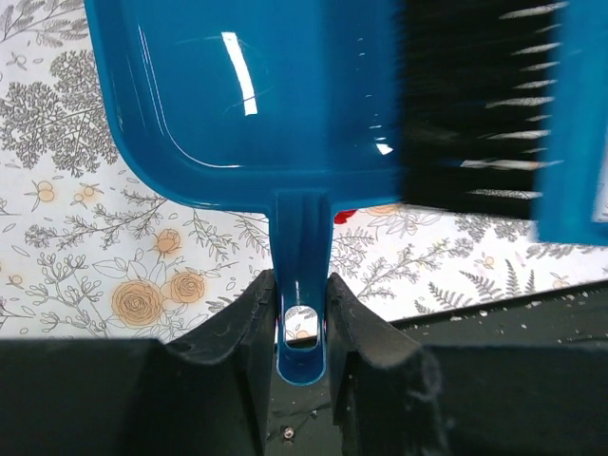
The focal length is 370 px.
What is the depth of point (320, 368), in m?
0.142
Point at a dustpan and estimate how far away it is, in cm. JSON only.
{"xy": [248, 106], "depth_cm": 14.6}
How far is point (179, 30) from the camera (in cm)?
13.4
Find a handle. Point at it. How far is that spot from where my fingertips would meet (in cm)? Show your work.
Where the fingertips would meet: at (300, 279), depth: about 14.9 cm
Handle: at (300, 220), depth: about 13.2 cm
Forward = object depth - fingertip depth = 13.2 - 14.9 = -1.7 cm
Right of the fingertips: about 0.0 cm
Down from the fingertips: about -2.3 cm
Distance = sqrt(forward^2 + right^2 + down^2) = sqrt((-1.7)^2 + 0.0^2 + (-2.3)^2) = 2.9 cm
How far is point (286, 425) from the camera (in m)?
0.322
